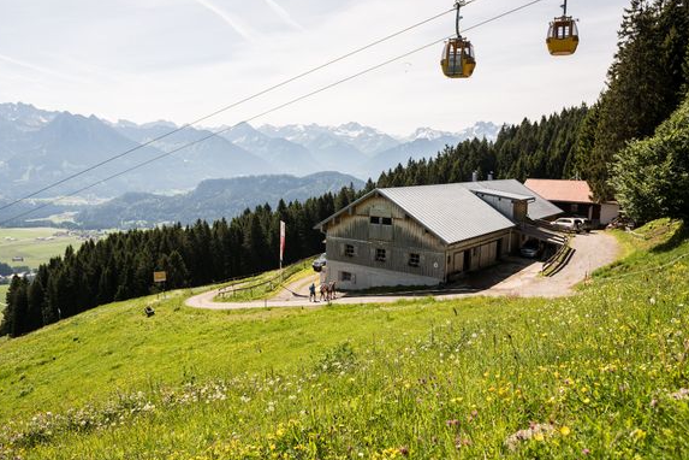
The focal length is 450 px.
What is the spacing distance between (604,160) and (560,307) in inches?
2078

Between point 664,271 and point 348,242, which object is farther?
point 348,242

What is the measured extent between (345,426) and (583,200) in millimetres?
72664

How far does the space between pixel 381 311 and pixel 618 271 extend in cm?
1539

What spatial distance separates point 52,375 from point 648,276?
107ft

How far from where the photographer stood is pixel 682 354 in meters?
4.46

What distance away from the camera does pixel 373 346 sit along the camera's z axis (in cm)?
1421

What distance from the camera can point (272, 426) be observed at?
5.84 metres

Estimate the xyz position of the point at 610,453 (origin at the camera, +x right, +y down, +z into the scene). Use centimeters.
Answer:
(186, 156, 310)

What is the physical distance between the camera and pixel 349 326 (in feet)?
76.6

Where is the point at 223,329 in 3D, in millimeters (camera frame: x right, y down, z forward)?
(-8198, 6701, 30212)

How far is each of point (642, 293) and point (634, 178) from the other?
78.6 ft

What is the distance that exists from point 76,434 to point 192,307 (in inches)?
1399

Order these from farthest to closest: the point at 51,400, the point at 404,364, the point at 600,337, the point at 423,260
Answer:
1. the point at 423,260
2. the point at 51,400
3. the point at 404,364
4. the point at 600,337

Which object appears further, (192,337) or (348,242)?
(348,242)

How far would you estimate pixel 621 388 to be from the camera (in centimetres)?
413

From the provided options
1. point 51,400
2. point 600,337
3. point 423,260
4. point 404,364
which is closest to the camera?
point 600,337

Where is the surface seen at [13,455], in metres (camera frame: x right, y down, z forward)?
(-6.35, 4.33, 8.62)

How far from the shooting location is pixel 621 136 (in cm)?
5408

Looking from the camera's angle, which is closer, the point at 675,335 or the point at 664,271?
the point at 675,335

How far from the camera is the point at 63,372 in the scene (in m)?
28.3

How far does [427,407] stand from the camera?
5.26 m

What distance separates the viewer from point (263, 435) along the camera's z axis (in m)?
5.50
